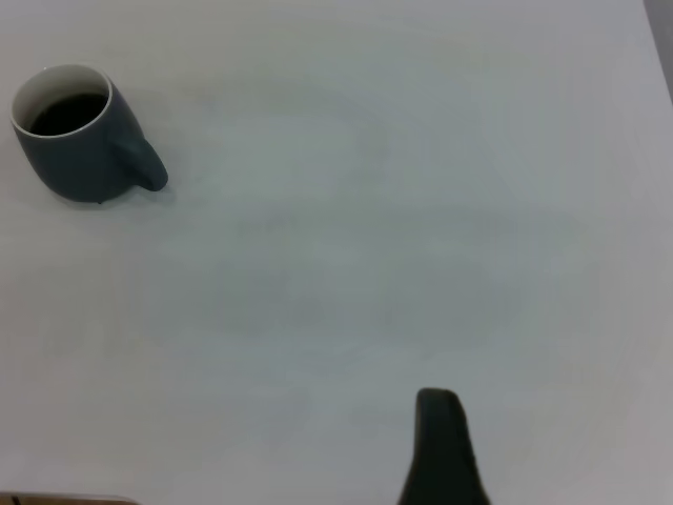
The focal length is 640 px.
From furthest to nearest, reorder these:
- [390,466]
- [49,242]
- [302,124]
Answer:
[302,124], [49,242], [390,466]

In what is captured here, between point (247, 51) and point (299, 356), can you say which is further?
point (247, 51)

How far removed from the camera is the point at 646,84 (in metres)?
0.643

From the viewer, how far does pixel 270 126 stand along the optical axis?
61.0 centimetres

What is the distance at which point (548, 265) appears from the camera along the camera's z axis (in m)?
0.540

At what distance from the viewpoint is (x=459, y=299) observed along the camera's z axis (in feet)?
1.717

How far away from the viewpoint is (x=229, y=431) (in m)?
0.469

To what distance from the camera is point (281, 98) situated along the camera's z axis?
0.628m

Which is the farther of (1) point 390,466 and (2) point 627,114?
(2) point 627,114

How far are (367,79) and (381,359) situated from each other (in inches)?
11.64

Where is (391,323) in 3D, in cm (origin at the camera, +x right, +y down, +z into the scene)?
(4.9, 5.3, 51.2)

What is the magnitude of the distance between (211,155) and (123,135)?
93mm

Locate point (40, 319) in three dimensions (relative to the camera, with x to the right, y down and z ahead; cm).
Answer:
(-23.0, 4.9, 51.2)

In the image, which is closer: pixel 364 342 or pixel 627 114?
pixel 364 342

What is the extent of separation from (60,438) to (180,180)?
237 mm

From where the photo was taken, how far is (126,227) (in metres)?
0.553

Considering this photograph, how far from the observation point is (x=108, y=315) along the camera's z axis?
0.514 metres

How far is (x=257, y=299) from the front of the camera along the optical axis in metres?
0.522

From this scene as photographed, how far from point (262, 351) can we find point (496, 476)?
19.4 centimetres

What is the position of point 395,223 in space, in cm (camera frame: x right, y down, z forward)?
(5.7, -3.0, 55.8)

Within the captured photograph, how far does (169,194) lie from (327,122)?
16.4cm

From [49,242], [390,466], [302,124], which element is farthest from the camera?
[302,124]

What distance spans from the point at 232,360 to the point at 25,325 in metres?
0.167
